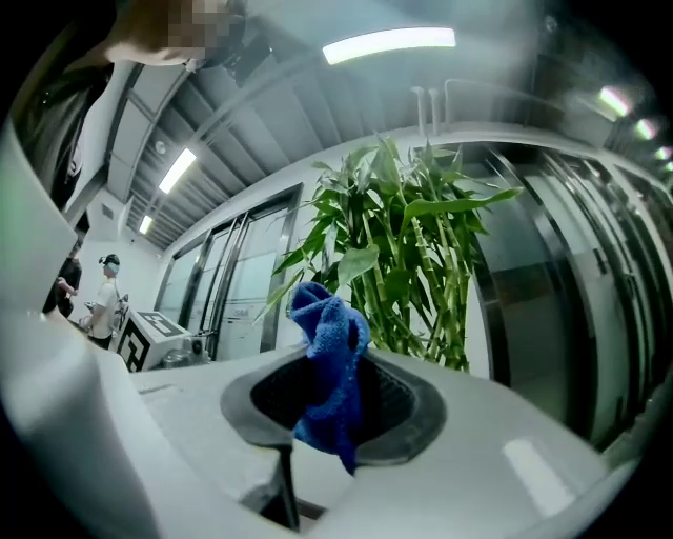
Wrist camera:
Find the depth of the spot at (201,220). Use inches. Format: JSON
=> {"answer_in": 108.4}
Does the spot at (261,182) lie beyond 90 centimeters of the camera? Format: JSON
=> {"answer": true}
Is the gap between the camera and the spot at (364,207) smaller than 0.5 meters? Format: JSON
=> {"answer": true}
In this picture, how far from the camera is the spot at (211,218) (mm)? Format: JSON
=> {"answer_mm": 2426}
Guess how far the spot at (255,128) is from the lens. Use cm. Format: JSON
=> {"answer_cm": 149.3}
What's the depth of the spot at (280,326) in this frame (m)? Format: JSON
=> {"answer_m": 0.917}
